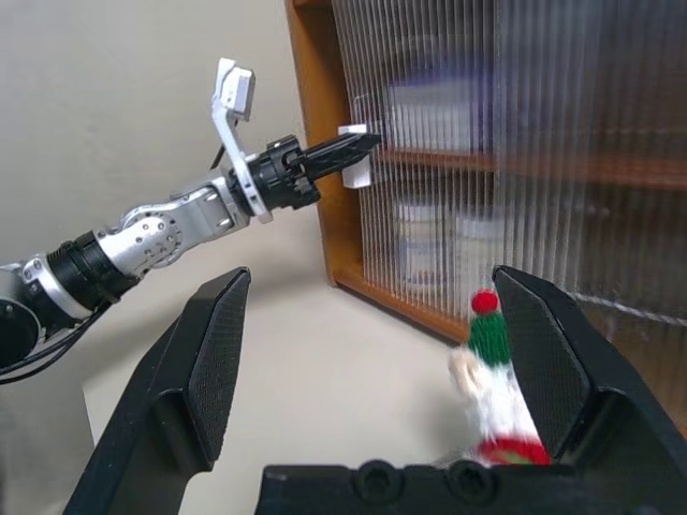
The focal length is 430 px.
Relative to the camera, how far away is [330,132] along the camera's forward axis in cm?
44.7

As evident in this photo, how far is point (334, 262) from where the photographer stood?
493mm

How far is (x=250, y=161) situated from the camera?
367 millimetres

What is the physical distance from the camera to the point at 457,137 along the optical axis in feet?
1.013

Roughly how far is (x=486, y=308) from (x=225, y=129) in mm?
252

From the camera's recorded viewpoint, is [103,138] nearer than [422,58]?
No

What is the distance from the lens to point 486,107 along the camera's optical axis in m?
0.282

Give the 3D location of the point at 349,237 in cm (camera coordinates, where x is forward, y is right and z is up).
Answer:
(49.3, 1.3, 2.2)

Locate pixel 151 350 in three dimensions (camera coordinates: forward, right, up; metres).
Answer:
(0.075, -0.033, -0.017)

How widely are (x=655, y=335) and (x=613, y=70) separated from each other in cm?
15.2

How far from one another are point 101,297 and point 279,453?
0.607ft

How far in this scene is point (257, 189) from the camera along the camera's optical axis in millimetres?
362

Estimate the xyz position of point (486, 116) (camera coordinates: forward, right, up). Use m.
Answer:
(0.284, 0.100, 0.094)

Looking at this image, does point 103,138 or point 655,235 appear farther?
point 103,138

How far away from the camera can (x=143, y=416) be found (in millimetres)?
64

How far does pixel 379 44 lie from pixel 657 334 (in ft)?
0.925

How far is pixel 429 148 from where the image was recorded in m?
0.334

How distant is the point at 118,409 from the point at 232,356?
3.0 cm

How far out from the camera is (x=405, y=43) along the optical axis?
12.58 inches

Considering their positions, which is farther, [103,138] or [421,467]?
[103,138]

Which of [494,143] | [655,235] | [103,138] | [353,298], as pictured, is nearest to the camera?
[655,235]

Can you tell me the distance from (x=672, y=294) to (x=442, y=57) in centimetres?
20.7

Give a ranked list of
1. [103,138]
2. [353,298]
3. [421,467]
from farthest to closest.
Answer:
[103,138], [353,298], [421,467]
